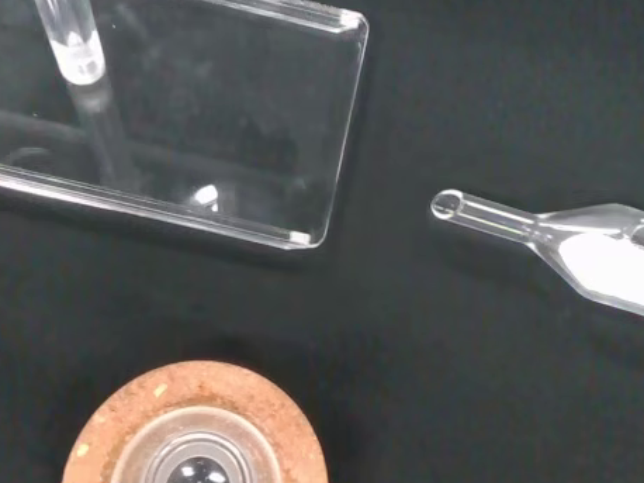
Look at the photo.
### What is the range offset of point (620, 75) behind point (37, 358)? Use centimetres. Leave out the unit.
5.6

### What is the range offset of point (108, 166) behind point (314, 475)? Use centimetres. Leave out the unit.
4.4

### Depth of point (570, 196) from the viewer? Use centimetres. Leave out the unit.
32.7

### Check whether the distance from the camera to point (89, 242) is below 40 cm. Reply YES or NO.
YES

### Please tell me the depth of point (333, 23) as seen from the camera. Use centimetres. Leave out the unit.
33.4

### how far apart point (108, 166) and point (37, 358)
Use centimetres. Leave out the unit.
7.1

